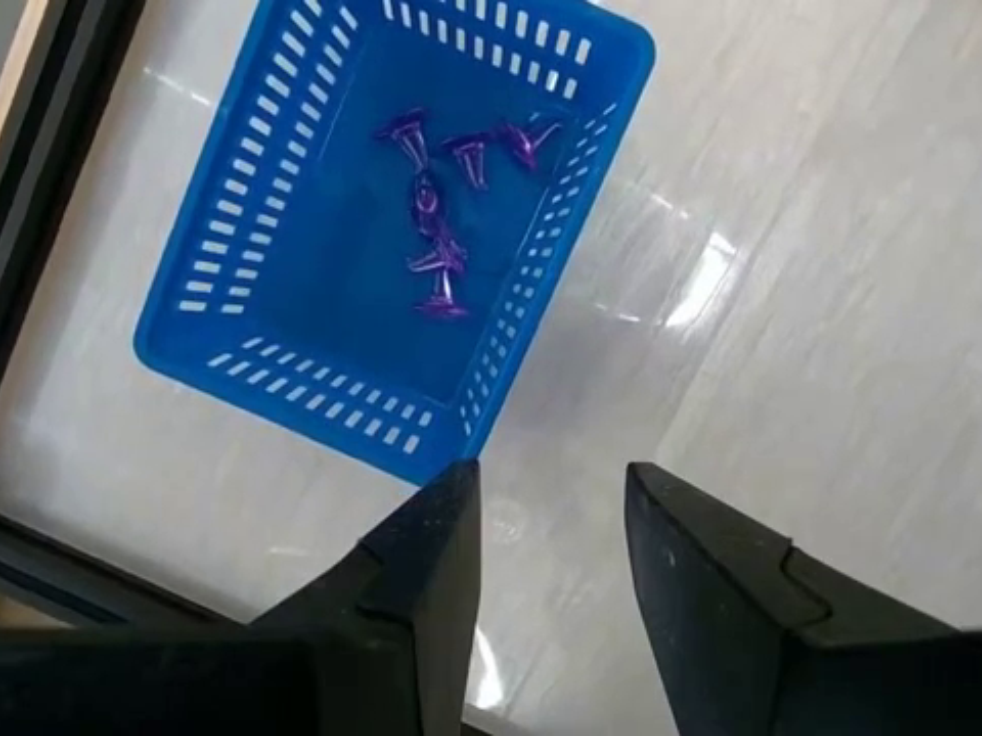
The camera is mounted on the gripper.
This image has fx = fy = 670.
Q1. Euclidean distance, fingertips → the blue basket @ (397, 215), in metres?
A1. About 0.167 metres.

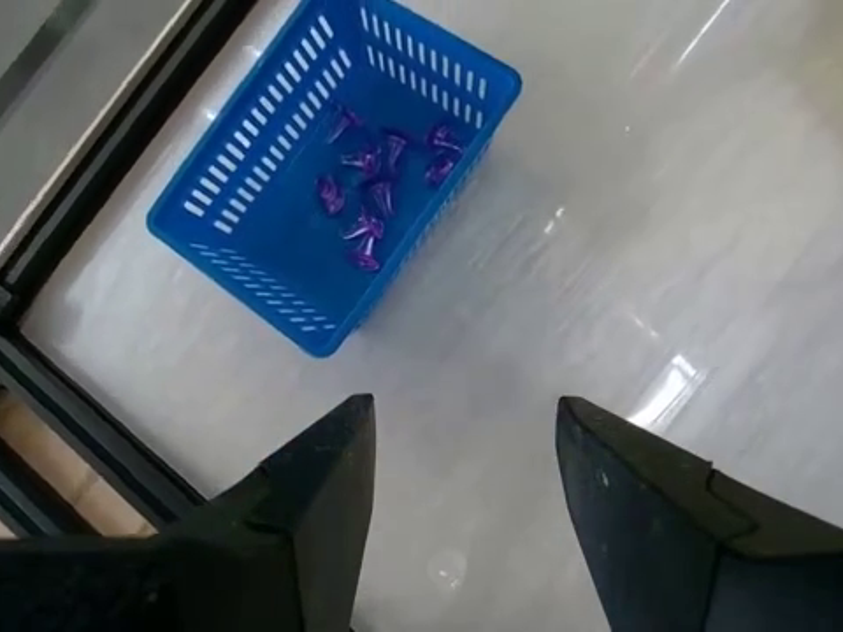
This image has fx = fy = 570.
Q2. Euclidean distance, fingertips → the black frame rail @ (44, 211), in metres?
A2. About 0.322 metres.

